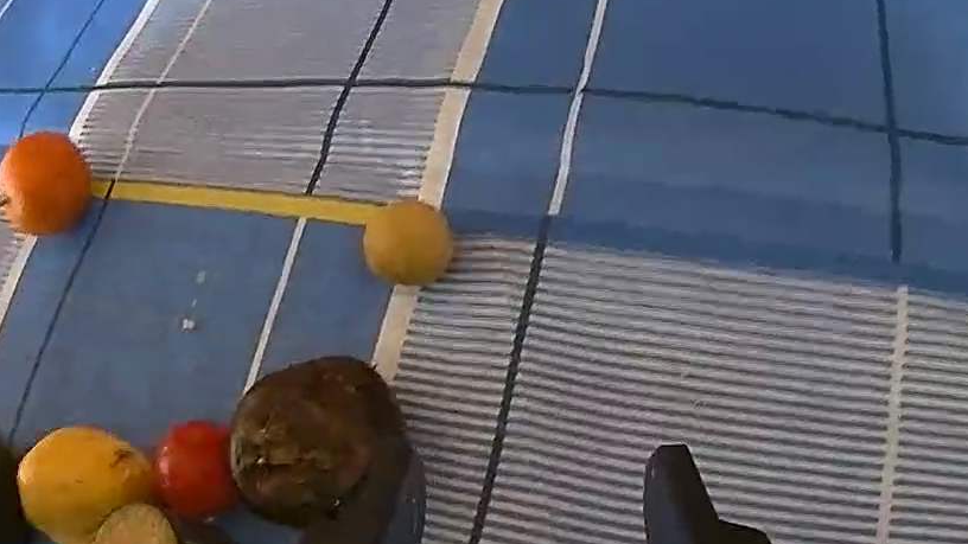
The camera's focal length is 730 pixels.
The small tan round fruit seen at (406, 236) width? My estimate is 2.4 cm.
Who is nearer to the camera, the small tan round fruit seen at (406, 236) or the dark brown fruit seen at (313, 423)? Should be the dark brown fruit.
Camera-to-red tomato range? I'd say 16.8 cm.
